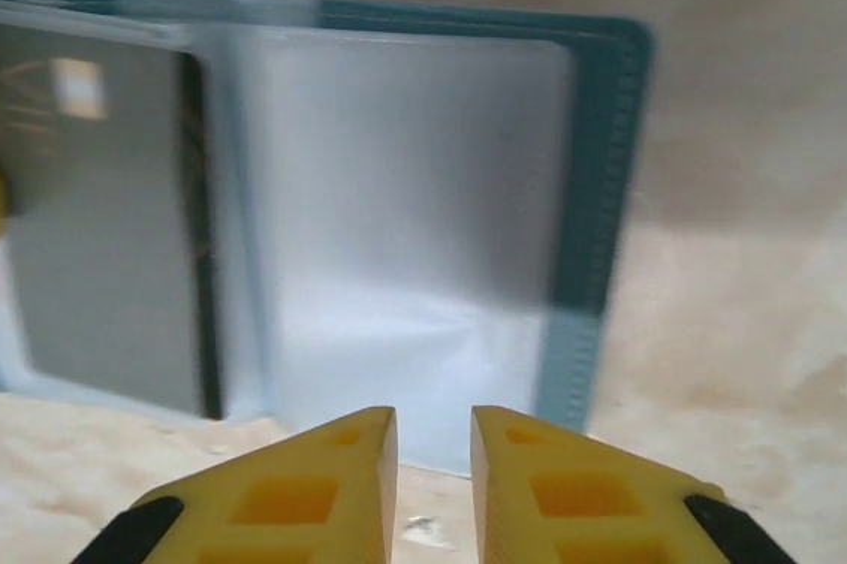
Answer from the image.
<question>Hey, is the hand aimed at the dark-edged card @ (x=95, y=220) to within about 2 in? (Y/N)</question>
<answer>N</answer>
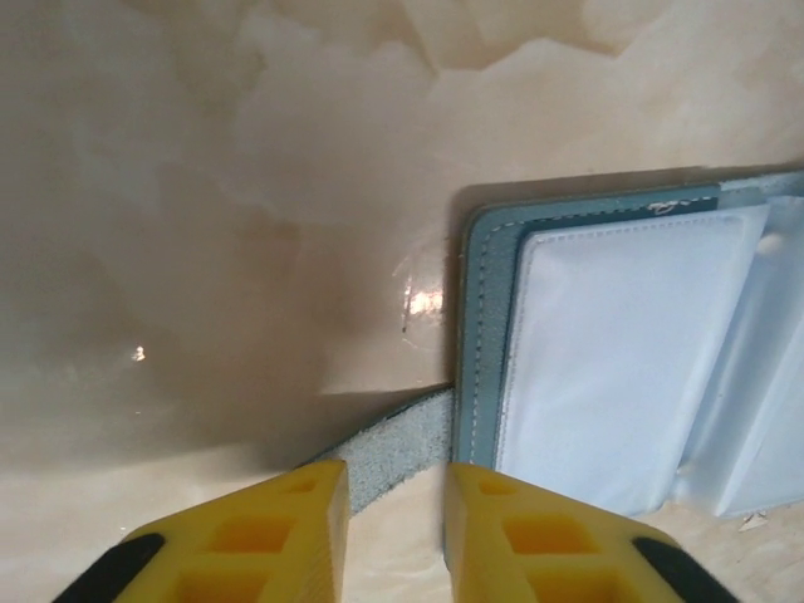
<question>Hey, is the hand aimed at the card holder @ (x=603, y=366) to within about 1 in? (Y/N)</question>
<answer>N</answer>
